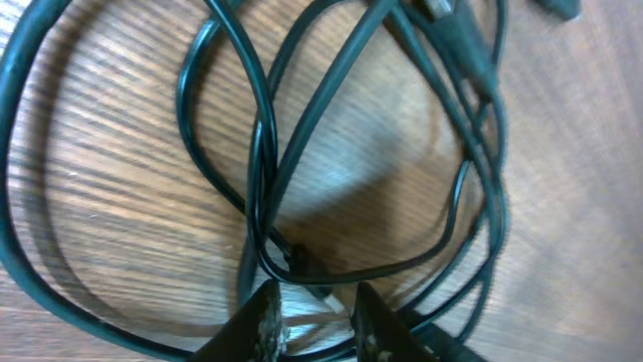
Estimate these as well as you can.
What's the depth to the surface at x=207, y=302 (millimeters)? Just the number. 107
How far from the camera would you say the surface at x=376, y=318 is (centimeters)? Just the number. 7
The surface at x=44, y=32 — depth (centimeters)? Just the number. 6
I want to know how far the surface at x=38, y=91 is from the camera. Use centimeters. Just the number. 7
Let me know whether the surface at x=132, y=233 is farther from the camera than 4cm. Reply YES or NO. YES
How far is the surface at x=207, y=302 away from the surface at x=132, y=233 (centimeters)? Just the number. 3
